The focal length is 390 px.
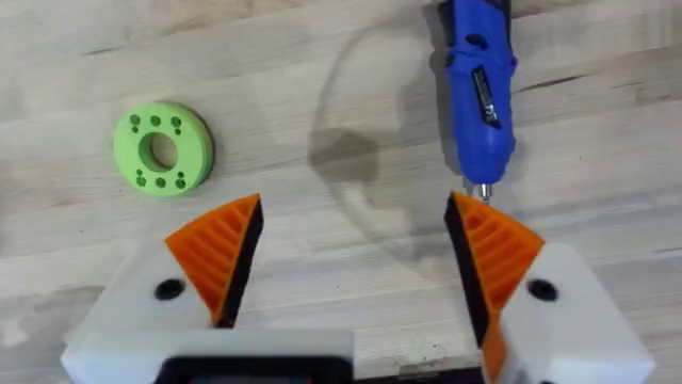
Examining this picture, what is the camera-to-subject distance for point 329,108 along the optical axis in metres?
0.36

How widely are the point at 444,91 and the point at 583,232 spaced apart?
0.615 feet

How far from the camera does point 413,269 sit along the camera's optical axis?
1.277 ft

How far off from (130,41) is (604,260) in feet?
1.60

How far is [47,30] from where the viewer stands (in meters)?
0.36

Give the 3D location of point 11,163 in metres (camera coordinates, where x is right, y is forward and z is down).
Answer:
(-0.340, 0.395, -0.023)

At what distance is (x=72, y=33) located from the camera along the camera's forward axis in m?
0.36

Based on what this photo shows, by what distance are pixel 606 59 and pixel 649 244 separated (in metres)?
0.18

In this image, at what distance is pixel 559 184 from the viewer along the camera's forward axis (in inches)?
14.05

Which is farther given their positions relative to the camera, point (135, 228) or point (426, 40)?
point (135, 228)

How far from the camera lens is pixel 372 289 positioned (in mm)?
398

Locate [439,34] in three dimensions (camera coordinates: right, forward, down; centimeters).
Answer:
(8.0, 33.4, -13.0)

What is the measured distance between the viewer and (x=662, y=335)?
0.39m

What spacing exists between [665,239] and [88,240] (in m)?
0.57

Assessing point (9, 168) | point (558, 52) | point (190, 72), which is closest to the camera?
point (558, 52)

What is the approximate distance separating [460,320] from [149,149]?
35.3 cm

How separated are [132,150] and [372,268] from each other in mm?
254

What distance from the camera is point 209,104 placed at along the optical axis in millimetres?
364

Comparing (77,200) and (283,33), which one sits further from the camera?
(77,200)

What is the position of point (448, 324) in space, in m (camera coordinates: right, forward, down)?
(0.105, 0.402, 0.143)

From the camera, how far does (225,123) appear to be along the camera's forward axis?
1.205ft

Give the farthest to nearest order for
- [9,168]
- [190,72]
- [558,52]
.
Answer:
[9,168]
[190,72]
[558,52]

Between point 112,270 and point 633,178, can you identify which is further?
point 112,270
